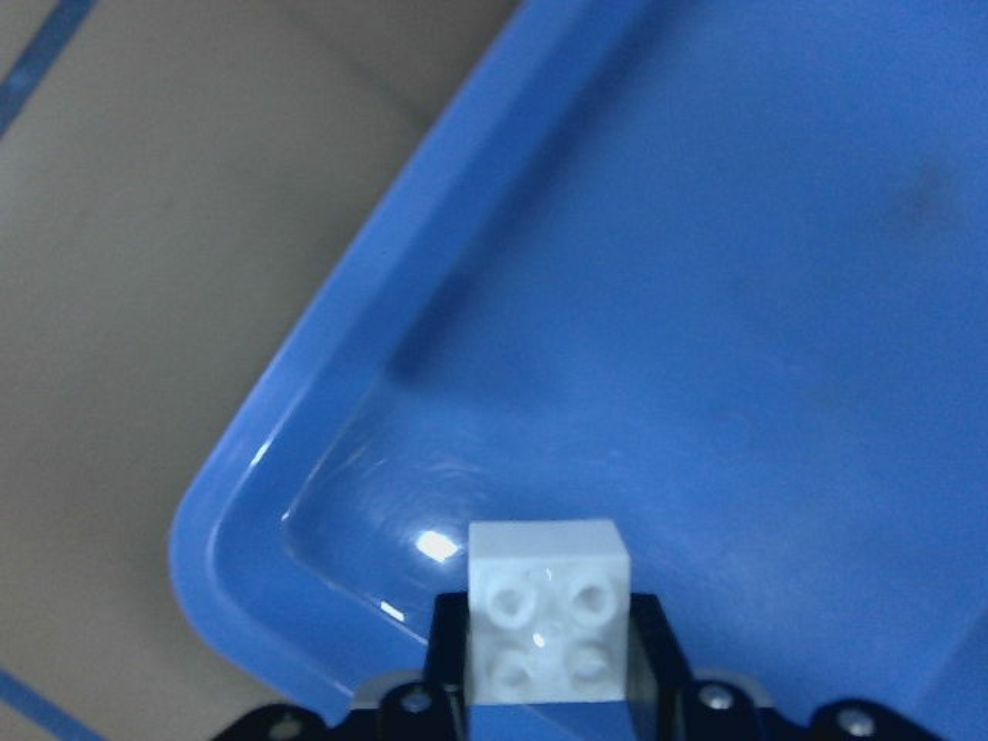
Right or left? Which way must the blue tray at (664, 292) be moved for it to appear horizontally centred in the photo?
Left.
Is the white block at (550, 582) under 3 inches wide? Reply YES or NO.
YES.
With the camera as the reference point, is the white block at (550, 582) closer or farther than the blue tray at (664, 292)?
Closer.
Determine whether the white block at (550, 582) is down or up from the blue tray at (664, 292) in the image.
Down.
